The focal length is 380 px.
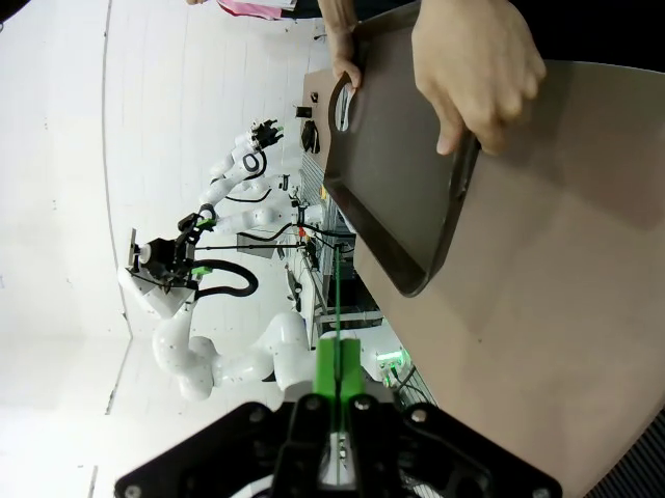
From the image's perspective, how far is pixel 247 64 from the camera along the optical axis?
2888mm

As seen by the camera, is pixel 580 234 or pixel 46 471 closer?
pixel 580 234

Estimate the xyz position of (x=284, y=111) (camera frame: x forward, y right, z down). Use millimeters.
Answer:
(3146, -437, -1343)

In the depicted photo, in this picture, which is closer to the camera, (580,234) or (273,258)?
(580,234)

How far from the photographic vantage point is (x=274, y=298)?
3810 mm

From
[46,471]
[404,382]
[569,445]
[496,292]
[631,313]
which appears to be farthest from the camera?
[46,471]

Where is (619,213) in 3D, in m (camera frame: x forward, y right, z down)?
(0.290, 0.285, -0.047)

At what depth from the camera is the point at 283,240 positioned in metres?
2.898

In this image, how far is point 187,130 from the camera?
303.4 centimetres

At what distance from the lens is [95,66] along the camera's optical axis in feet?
8.452

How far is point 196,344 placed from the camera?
112.0cm

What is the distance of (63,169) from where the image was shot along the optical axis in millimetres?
2911

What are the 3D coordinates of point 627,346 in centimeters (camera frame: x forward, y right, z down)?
(27.8, 29.0, 8.4)

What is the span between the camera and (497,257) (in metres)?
0.495

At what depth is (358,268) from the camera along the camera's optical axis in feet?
3.589

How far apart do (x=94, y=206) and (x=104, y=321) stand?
1356 millimetres

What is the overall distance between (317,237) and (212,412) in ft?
6.530

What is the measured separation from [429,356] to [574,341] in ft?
1.188

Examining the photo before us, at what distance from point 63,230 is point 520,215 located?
4.088 m

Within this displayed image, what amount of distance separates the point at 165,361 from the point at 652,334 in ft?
3.588

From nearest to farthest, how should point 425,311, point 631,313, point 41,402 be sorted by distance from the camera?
point 631,313
point 425,311
point 41,402

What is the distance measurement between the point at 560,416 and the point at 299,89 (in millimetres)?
3273

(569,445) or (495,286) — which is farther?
(495,286)
